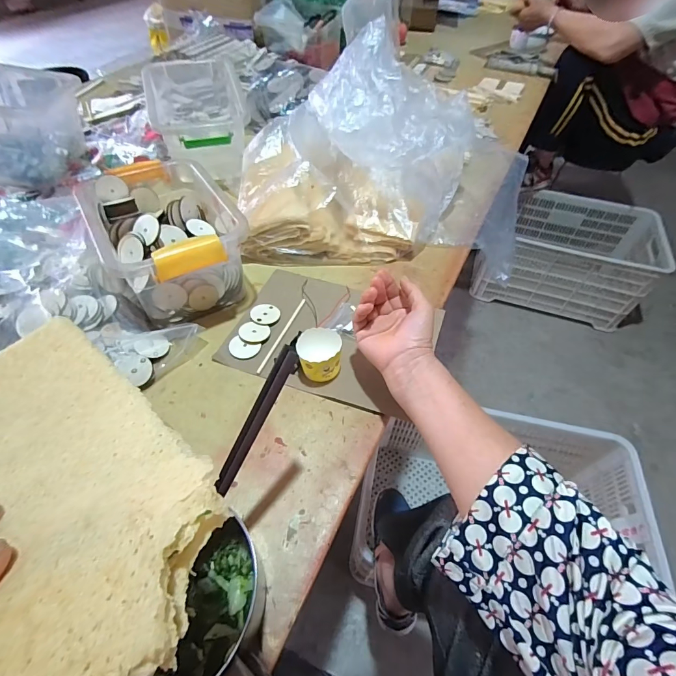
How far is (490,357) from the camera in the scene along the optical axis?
57.98 inches

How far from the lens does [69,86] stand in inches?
27.80

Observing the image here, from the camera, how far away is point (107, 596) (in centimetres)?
8.7

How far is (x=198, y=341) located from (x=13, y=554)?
0.434 metres

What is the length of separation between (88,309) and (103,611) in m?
0.500

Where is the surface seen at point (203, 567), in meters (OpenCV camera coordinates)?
(-0.119, 0.206, 0.315)

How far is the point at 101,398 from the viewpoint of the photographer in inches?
5.81

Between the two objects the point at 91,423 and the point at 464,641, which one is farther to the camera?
the point at 464,641

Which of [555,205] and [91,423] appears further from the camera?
[555,205]

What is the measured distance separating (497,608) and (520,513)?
76 mm

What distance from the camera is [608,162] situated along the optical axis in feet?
4.605

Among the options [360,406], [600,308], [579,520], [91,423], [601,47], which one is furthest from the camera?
[600,308]

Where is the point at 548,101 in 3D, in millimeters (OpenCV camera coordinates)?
(681, -760, 1288)

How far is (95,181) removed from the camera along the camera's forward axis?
543 millimetres

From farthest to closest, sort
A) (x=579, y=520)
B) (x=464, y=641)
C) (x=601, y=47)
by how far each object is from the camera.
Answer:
(x=601, y=47) → (x=464, y=641) → (x=579, y=520)

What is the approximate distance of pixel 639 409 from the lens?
129.1 cm

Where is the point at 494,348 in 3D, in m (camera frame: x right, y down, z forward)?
(0.616, 0.049, 1.491)

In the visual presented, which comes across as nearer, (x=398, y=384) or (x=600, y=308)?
(x=398, y=384)

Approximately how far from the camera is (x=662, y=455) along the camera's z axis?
3.886 ft

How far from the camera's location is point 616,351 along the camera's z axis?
4.774 ft

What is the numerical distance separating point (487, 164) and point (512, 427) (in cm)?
65.4

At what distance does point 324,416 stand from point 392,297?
6.71 inches

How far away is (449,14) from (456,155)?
142.7 centimetres
